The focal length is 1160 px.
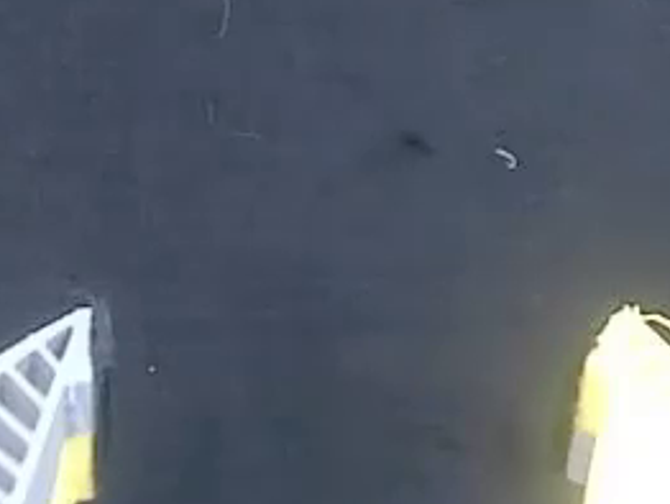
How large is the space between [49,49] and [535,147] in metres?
0.15

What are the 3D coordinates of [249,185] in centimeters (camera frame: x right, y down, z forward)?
(-2.6, -2.0, 34.7)

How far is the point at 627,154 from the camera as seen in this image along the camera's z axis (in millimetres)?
381

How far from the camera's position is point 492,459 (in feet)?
1.13

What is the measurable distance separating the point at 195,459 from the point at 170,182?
3.14 inches

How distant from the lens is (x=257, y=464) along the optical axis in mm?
328

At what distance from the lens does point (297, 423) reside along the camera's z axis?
0.33 m

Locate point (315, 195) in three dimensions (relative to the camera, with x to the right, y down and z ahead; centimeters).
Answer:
(-0.6, -1.7, 35.2)

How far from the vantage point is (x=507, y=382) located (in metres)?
0.35

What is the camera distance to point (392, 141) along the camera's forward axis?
362mm

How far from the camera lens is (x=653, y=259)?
37.4 cm

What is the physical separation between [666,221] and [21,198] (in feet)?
0.66

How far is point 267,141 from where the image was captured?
35.2cm

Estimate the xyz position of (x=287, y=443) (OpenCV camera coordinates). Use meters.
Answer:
(-0.013, 0.054, 0.331)

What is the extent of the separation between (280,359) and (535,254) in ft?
0.29

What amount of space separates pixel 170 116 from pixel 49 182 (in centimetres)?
4.2

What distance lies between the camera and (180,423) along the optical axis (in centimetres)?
32.6

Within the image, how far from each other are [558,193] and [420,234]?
0.05 meters
